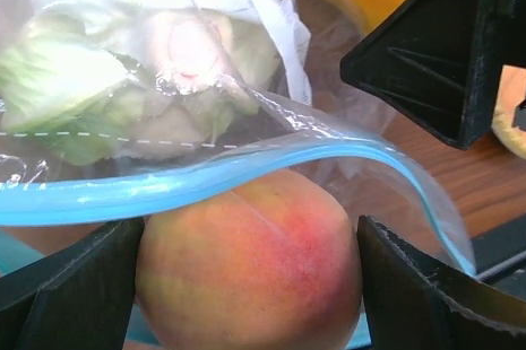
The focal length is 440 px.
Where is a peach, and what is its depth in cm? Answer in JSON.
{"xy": [246, 274], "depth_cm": 11.1}
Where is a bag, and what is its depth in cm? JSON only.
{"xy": [144, 15], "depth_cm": 13.8}
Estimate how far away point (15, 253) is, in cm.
12.7
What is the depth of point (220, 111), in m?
0.15
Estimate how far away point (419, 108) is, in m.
0.19
